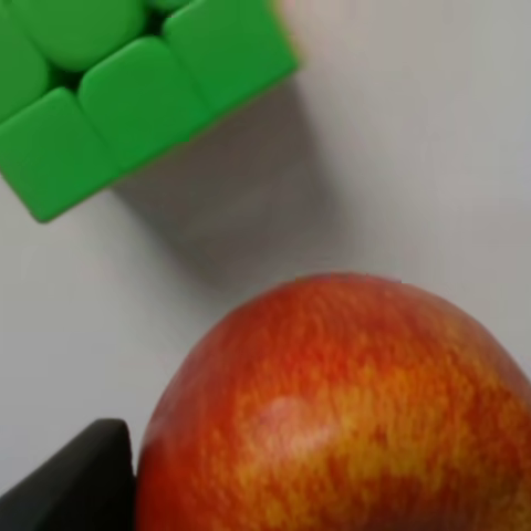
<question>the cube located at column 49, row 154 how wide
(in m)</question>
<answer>0.017 m</answer>
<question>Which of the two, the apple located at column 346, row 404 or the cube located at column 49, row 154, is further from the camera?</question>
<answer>the cube</answer>
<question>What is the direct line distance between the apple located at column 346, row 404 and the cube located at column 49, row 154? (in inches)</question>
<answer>2.6 in</answer>
